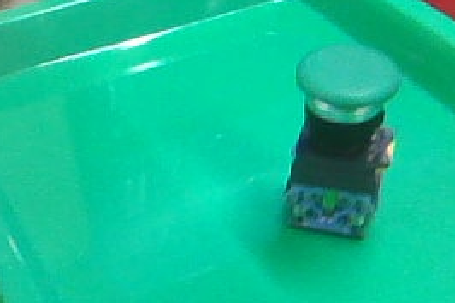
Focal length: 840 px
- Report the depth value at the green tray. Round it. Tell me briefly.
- The estimated depth of the green tray from the camera is 0.42 metres.
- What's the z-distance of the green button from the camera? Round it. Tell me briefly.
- The green button has a depth from the camera of 0.31 metres.
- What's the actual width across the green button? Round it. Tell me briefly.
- To fit around the green button, the fingers should spread 0.04 metres.
